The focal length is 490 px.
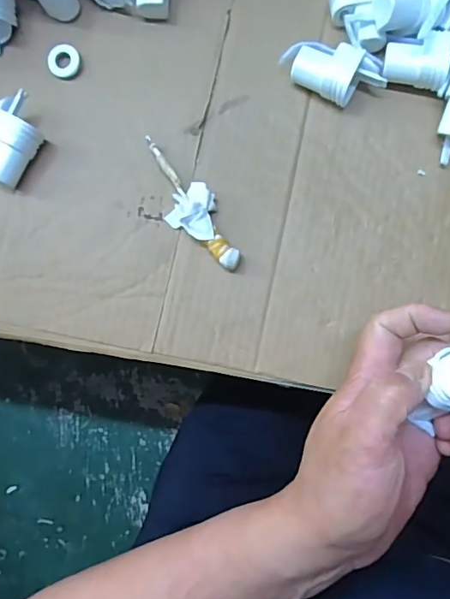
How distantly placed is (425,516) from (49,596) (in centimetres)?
26.6

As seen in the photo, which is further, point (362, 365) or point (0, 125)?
point (0, 125)

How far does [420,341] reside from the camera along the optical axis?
0.947ft

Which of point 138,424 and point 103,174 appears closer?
point 103,174

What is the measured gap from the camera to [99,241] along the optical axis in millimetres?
354

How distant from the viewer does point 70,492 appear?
3.440ft

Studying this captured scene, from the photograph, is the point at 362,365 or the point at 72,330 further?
the point at 72,330

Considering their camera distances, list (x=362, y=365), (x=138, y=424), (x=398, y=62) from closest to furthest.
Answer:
(x=362, y=365), (x=398, y=62), (x=138, y=424)

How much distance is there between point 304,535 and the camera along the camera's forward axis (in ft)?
0.795

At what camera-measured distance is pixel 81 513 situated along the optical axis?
104.1 centimetres

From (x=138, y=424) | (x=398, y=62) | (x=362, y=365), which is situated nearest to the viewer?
(x=362, y=365)

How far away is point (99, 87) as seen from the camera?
0.370 metres

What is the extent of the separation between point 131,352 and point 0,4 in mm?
256

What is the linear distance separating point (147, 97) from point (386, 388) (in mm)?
265

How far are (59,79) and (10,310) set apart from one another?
169 millimetres

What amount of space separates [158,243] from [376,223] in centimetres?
15.6

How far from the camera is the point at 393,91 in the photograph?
13.98 inches

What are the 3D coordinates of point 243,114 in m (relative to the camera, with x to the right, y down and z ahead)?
(0.014, -0.134, 0.364)

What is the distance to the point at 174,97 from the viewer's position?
1.197ft

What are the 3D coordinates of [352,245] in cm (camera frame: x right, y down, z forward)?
(9.1, -3.8, 34.6)

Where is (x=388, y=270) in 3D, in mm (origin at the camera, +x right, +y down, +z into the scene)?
(115, -20, 340)

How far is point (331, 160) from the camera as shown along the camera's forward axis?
14.01 inches

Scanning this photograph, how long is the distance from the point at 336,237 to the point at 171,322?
0.131 meters
